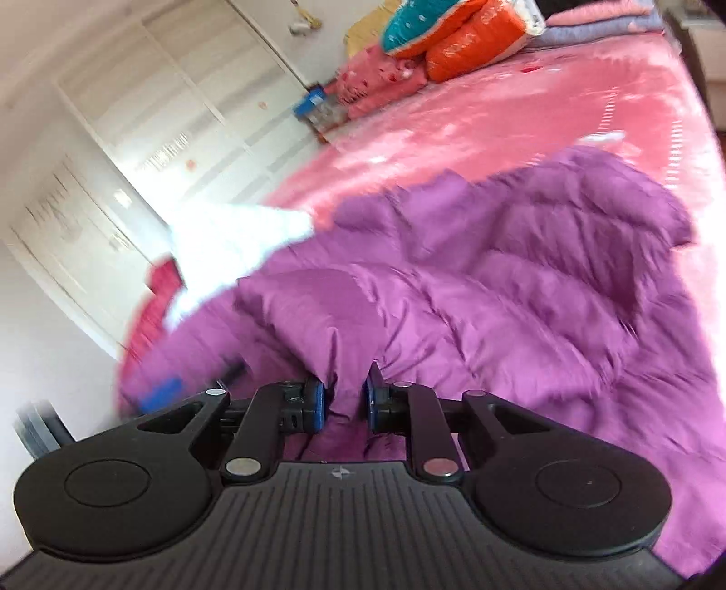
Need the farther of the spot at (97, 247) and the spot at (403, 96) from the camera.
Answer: spot at (97, 247)
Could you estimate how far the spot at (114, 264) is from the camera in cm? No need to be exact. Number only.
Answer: 234
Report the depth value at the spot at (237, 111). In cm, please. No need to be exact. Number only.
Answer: 225
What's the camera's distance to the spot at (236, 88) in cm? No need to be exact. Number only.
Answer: 221
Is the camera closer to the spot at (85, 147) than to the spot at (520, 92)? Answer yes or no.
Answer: No.
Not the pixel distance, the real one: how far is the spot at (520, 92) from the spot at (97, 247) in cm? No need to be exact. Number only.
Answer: 303
